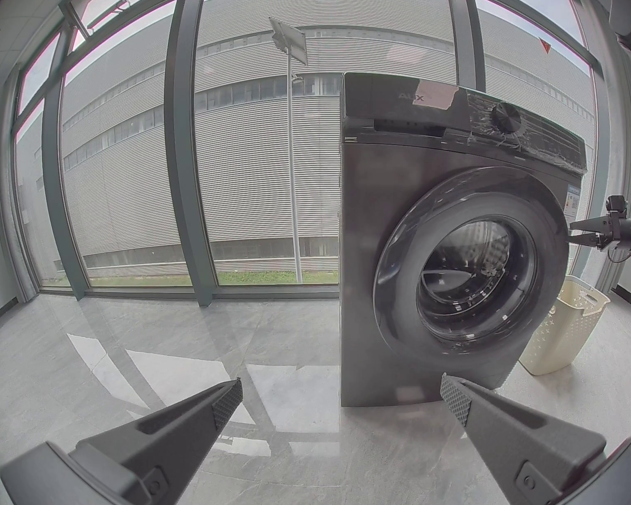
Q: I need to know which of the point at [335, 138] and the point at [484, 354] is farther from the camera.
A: the point at [335, 138]
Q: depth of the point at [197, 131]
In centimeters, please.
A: 100.7 centimeters
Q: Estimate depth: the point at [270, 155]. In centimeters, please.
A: 103.5 centimeters
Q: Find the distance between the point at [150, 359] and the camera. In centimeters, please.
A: 76.8 centimeters
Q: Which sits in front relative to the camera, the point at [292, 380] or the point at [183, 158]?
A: the point at [292, 380]
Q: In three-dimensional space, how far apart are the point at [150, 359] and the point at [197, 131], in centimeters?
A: 114.9 centimeters
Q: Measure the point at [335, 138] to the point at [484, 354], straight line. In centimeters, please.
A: 107.2 centimeters
